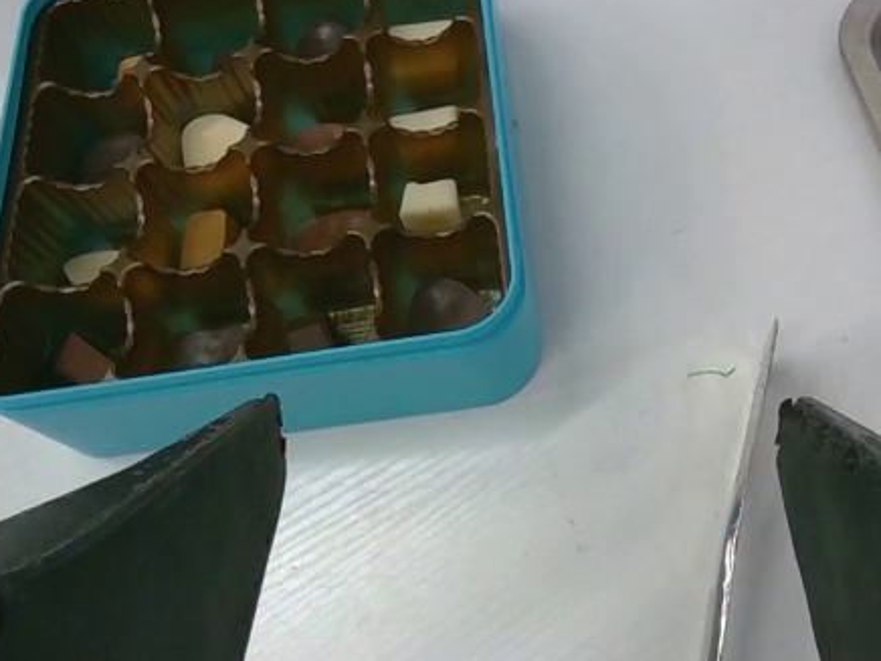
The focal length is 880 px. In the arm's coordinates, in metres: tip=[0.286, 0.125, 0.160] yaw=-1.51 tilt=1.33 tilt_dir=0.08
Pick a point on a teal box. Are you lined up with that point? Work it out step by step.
Teal box: pixel (312, 39)
Where the gripper would land if it went straight down: (568, 566)
Offset right in the image ≈ -0.101 m
Offset up in the image ≈ 0.206 m
Image right, in the arm's axes = (cos(yaw), sin(yaw)) = (cos(-1.51), sin(-1.51)) = (0.061, -0.998)
Image up, in the arm's axes = (-sin(yaw), cos(yaw)) = (0.998, 0.061)
Move = offset right × image right + offset up × image up = -0.101 × (0.061, -0.998) + 0.206 × (0.998, 0.061) = (0.199, 0.113) m
New position = tip + move = (0.286, 0.125) + (0.199, 0.113) = (0.485, 0.238) m
Length of the move = √(0.199² + 0.113²) = 0.229 m
Lined up (within 0.02 m)? 0.229 ≥ 0.02, so no
